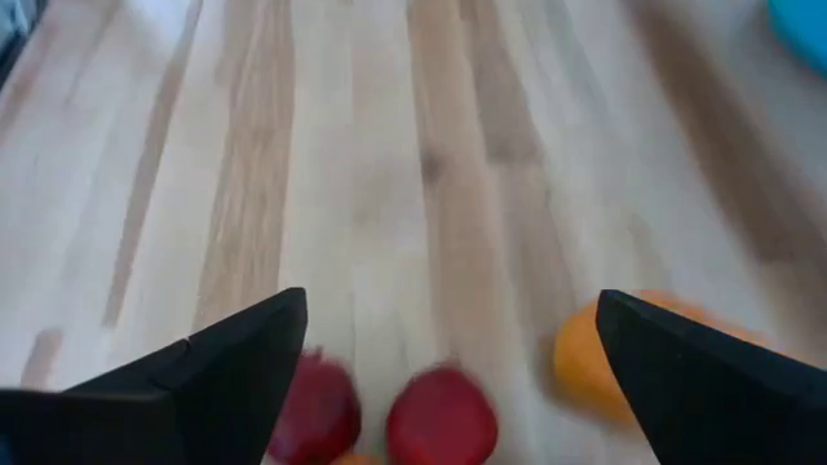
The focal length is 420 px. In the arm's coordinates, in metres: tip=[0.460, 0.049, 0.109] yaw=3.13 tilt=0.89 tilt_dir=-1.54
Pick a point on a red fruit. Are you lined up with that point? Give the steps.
Red fruit: pixel (441, 428)
Where the gripper would land if lowered vertically: (451, 374)
Error right in the picture ≈ -0.005 m
Error up in the picture ≈ -0.020 m
Picture right, in the arm's axes = (cos(yaw), sin(yaw)) = (cos(3.13), sin(3.13)) = (-1.000, 0.012)
Picture up, in the arm's axes = (-sin(yaw), cos(yaw)) = (-0.012, -1.000)
Move = error right × picture right + error up × picture up = -0.005 × (-1.000, 0.012) + (-0.020) × (-0.012, -1.000) = (0.005, 0.020) m
Target = tip + move = (0.460, 0.049) + (0.005, 0.020) = (0.465, 0.069) m
Length of the move = √(0.005² + 0.020²) = 0.021 m
Lined up (within 0.02 m)? 0.021 ≥ 0.02, so no
